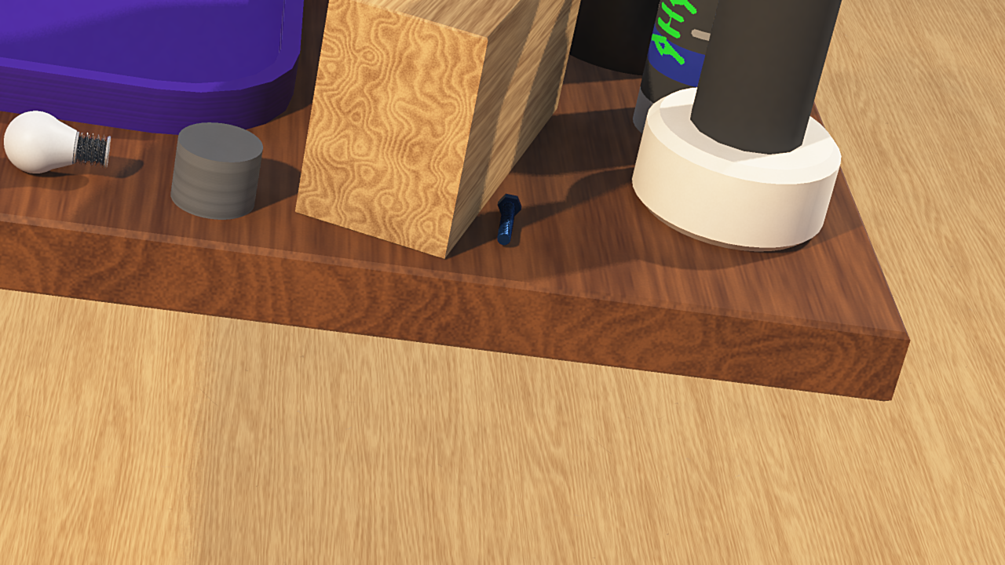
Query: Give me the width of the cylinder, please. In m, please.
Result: 0.029 metres
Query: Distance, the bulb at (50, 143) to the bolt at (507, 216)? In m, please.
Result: 0.165 metres
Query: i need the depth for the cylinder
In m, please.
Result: 0.825 metres
